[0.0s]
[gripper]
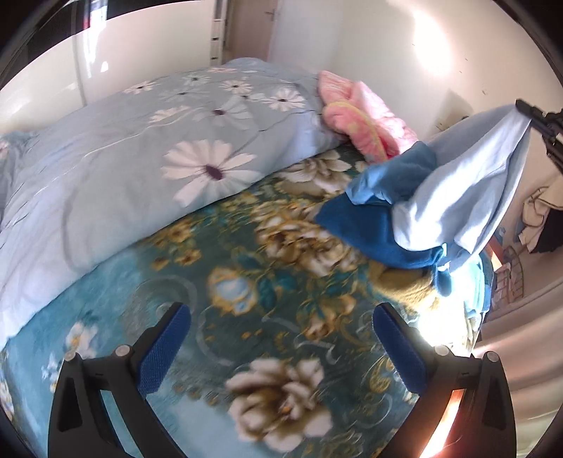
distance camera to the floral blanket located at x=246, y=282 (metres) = 0.344
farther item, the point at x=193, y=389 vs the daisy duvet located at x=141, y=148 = daisy duvet located at x=141, y=148
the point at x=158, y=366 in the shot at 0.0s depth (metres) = 0.066
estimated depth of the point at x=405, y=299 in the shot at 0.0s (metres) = 0.304
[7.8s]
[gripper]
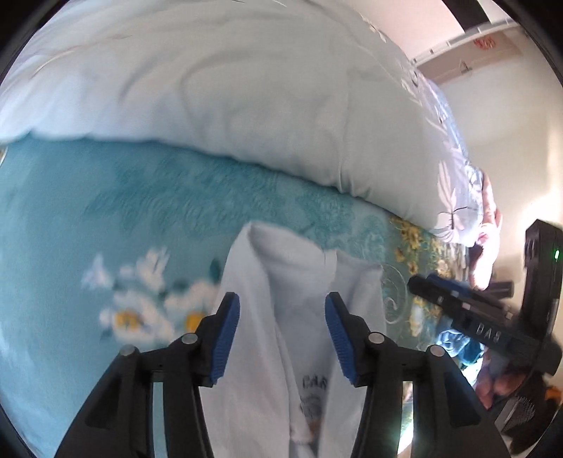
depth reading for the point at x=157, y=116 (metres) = 0.124
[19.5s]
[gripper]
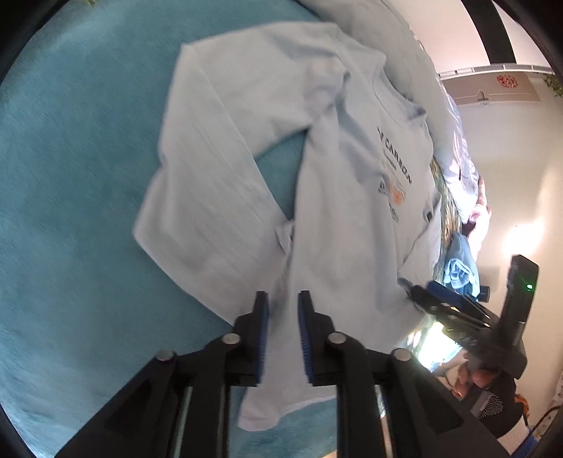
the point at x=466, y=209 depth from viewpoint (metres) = 0.558
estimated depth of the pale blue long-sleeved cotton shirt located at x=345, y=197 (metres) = 0.184
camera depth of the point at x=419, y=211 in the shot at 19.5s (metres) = 0.303
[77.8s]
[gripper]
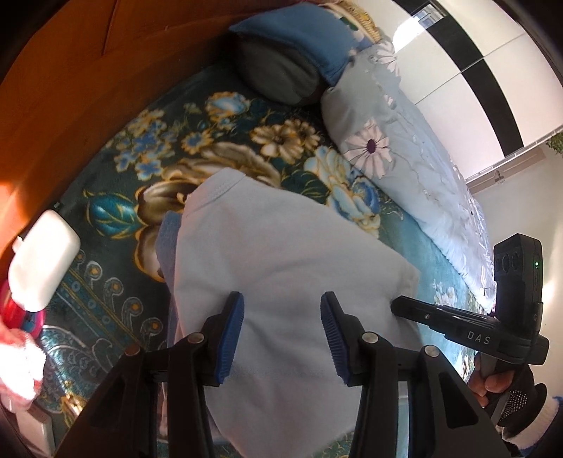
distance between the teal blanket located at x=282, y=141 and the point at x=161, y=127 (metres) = 0.195
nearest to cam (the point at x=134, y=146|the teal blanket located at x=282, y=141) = point at x=134, y=146
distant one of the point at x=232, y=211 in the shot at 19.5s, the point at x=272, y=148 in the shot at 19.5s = point at x=272, y=148 in the shot at 19.5s
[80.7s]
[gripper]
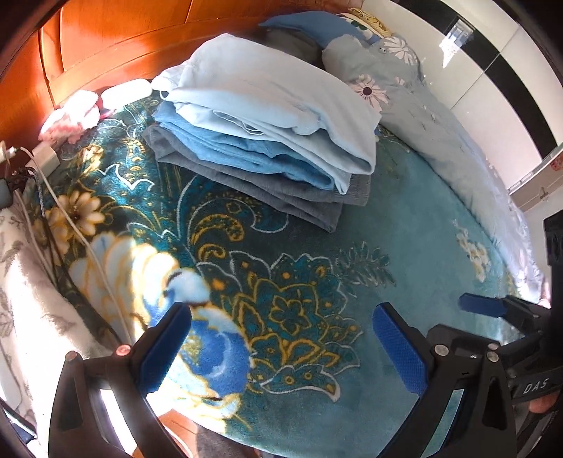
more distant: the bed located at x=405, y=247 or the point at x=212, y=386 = bed located at x=405, y=247
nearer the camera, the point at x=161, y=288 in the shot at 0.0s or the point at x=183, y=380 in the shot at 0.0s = point at x=183, y=380 in the shot at 0.0s
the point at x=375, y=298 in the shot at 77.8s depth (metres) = 0.175
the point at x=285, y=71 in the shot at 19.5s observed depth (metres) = 0.143
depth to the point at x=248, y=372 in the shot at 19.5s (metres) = 0.065
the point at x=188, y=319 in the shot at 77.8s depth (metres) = 0.099
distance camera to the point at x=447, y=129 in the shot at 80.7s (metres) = 0.555
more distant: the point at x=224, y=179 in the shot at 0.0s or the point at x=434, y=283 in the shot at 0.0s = point at x=224, y=179 in the shot at 0.0s
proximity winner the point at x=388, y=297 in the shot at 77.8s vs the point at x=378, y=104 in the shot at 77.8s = point at x=388, y=297 in the shot at 77.8s
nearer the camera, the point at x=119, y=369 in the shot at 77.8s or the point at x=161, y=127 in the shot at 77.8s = point at x=119, y=369 in the shot at 77.8s
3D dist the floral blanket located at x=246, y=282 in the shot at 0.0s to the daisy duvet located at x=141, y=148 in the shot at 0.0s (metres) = 0.390
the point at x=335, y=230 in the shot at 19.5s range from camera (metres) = 0.171
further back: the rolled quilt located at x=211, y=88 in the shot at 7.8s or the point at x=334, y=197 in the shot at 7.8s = point at x=334, y=197 in the shot at 7.8s
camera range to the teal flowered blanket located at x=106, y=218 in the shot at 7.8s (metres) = 0.143
